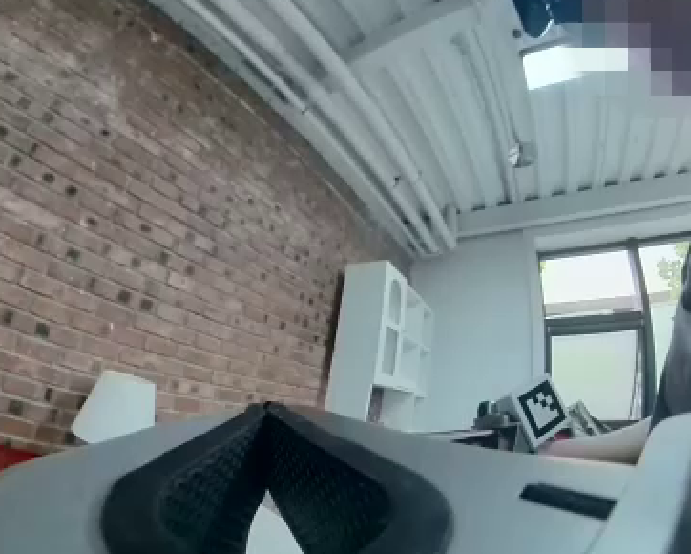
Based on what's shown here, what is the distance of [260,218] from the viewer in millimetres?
1259

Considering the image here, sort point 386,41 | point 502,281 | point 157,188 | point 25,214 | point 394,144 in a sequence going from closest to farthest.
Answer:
point 25,214 → point 157,188 → point 386,41 → point 394,144 → point 502,281

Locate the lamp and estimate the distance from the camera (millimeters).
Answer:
[115, 405], 502 millimeters

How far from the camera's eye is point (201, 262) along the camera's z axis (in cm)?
97.4

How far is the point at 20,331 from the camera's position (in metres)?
0.441

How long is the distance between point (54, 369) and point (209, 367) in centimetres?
54.3

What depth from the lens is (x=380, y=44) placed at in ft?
4.125

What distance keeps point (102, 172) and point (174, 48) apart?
0.719 meters

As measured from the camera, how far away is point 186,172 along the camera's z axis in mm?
932

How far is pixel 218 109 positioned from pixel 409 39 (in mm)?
996

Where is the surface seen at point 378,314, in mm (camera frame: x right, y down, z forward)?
(173, 190, 1529)

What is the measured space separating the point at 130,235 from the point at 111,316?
27.1 centimetres

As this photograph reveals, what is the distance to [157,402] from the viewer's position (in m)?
0.783

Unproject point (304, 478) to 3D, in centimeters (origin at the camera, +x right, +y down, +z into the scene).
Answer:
(-1.0, 6.7, 8.5)

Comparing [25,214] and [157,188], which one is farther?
[157,188]

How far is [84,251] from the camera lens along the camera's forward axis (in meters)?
0.612

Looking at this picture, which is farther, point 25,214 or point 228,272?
point 228,272

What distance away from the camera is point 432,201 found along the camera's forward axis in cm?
206.2
